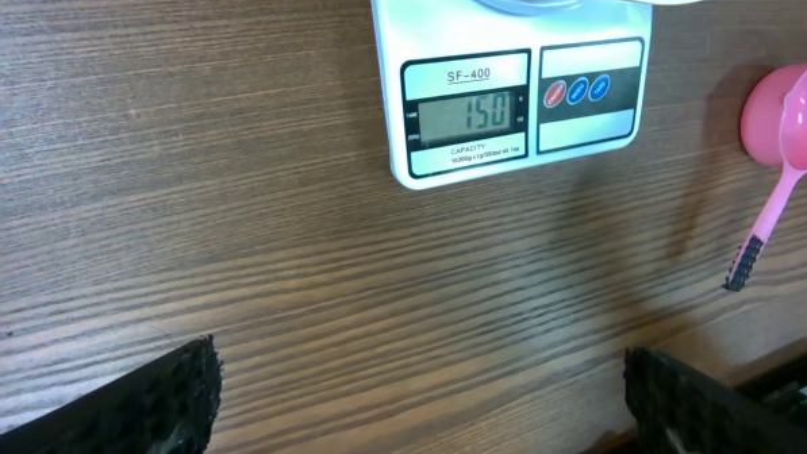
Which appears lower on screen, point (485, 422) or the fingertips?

point (485, 422)

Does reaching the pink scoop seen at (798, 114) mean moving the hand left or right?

right

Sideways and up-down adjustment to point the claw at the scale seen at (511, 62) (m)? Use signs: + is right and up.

0.038, 0.044

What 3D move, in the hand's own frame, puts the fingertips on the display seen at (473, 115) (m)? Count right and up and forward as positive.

0.020, 0.020, 0.142

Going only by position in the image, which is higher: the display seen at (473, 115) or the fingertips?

the display seen at (473, 115)

